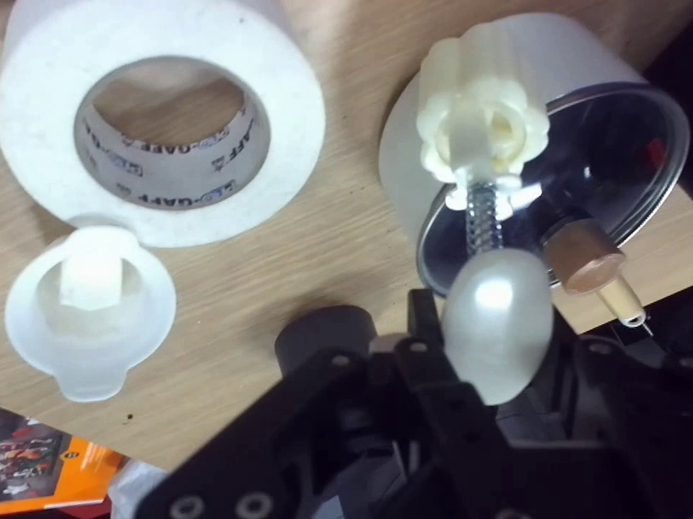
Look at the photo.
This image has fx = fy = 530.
distance from the point at (180, 67) to the white stand located at (484, 208) is roughly 18 centimeters
A string stretched from the point at (43, 444) to the point at (691, 208) would measure 88 centimeters.
Between the white stand located at (484, 208) and the point at (214, 61), the lens is nearest to the white stand located at (484, 208).
The camera sees the point at (617, 487) at a depth of 8 centimeters.
From the viewpoint of this photo, the point at (43, 444) is 78 centimeters away.
The camera sees the point at (318, 63) at a depth of 30 centimeters.
